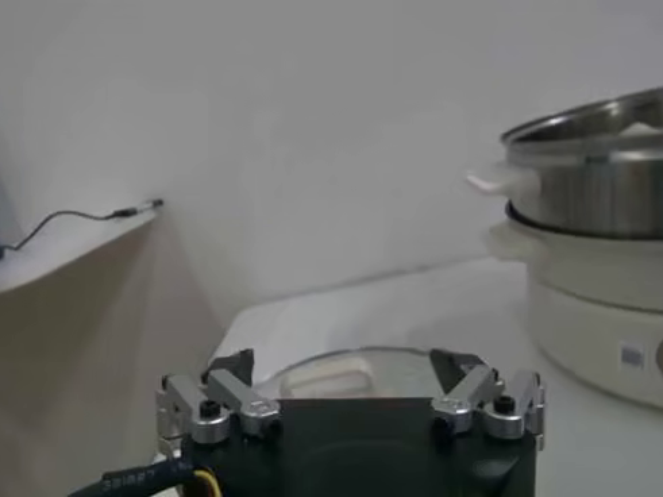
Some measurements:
Q: How long would a straight line from the steamer at pixel (x=639, y=257) to the cover at pixel (x=350, y=374) be?
[1] 24.3 cm [2] 15.3 cm
A: 1
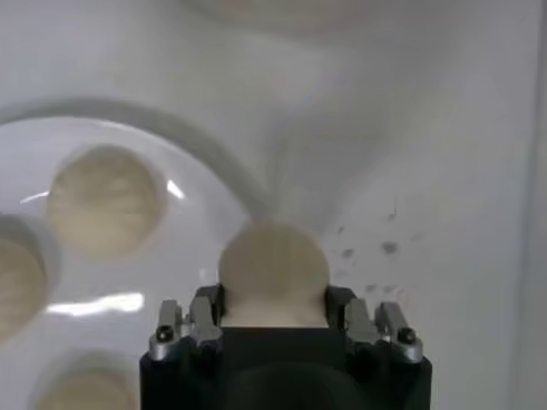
Q: How long would a straight line from point (x=28, y=195) to point (x=534, y=345) be?
[1] 18.3 cm [2] 49.4 cm [3] 30.0 cm
A: 2
